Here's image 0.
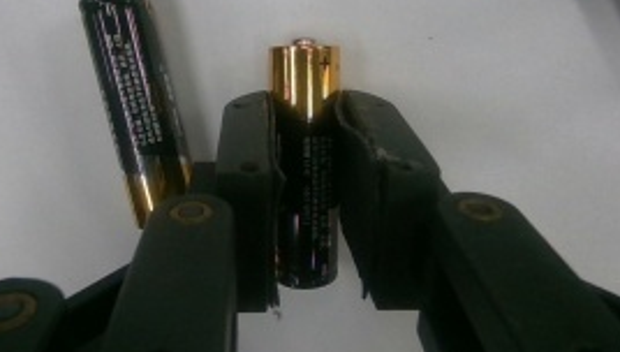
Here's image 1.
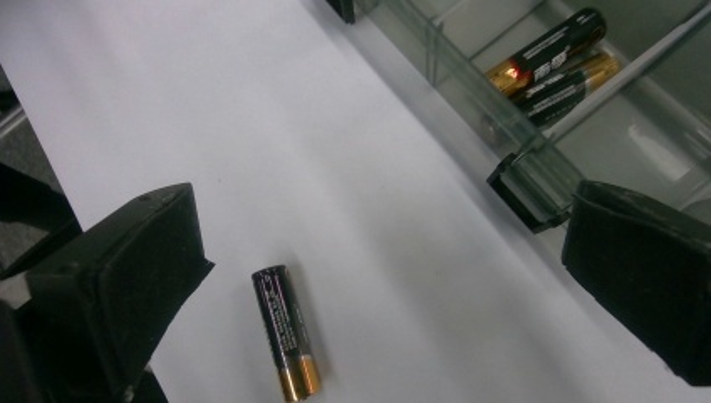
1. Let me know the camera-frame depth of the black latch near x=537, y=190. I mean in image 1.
11.1 centimeters
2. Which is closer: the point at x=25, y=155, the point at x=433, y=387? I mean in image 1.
the point at x=433, y=387
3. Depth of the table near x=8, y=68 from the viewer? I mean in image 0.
11.0 centimeters
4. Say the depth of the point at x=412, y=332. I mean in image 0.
12.2 centimeters
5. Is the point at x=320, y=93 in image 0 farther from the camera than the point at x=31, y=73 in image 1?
no
